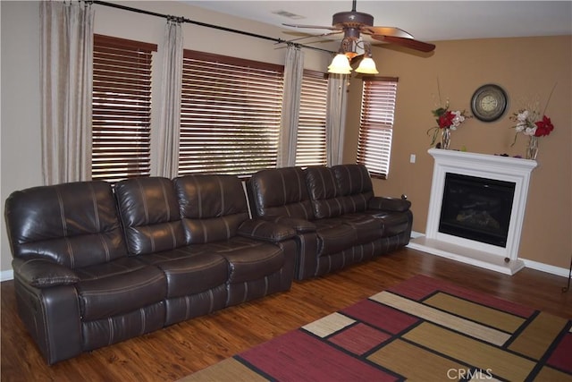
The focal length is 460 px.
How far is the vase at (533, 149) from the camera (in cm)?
559.0
